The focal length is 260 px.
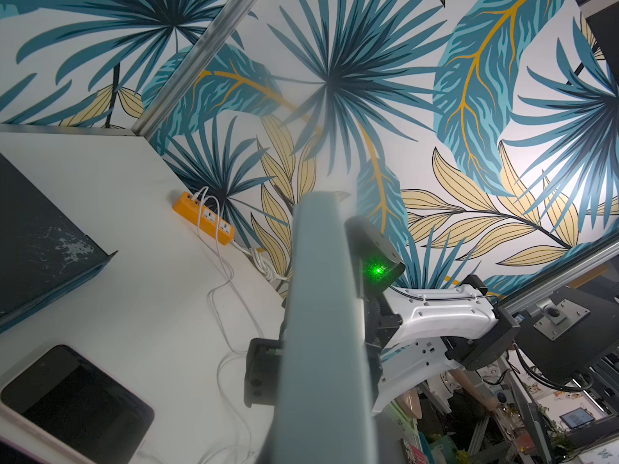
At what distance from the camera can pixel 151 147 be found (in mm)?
705

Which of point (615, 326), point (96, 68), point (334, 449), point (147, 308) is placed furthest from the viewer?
point (615, 326)

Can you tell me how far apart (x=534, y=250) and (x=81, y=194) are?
1.045m

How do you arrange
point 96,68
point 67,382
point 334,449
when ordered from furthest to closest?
point 96,68 > point 67,382 > point 334,449

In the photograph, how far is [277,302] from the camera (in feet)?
2.452

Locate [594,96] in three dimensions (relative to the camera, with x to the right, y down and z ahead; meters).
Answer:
(0.642, -0.285, 0.576)

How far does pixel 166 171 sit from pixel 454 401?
0.772 m

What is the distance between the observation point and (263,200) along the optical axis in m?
0.760

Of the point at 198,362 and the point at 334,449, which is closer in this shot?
the point at 334,449

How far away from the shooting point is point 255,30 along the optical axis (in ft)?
2.090

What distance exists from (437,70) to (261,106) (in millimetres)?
435

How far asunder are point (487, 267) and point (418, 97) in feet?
1.555

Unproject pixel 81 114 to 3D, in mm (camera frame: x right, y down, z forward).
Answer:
(-475, -229, 553)

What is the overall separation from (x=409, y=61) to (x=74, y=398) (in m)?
0.804

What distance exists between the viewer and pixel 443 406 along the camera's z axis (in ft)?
4.330

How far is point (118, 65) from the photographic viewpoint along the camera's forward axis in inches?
20.94

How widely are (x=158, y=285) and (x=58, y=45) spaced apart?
15.41 inches

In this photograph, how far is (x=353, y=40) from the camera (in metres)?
0.613

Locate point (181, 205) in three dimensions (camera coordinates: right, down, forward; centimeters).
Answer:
(-30.5, -6.0, 62.8)

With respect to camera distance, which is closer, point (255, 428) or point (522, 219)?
point (255, 428)

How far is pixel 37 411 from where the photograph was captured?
0.274 m

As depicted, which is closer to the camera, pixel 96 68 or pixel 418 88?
pixel 96 68

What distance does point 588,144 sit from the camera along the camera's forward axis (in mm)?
607
